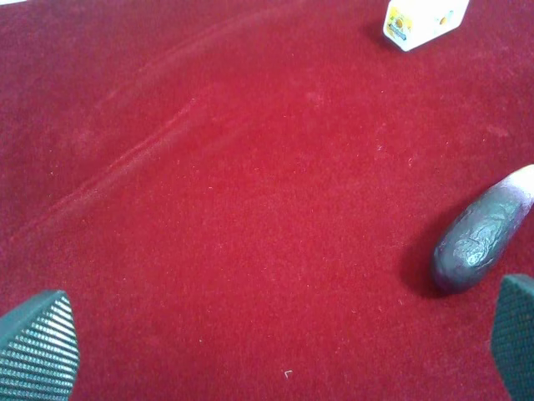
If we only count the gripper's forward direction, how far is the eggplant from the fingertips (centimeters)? 22.6 centimeters
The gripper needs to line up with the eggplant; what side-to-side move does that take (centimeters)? 15.4 centimeters to the right
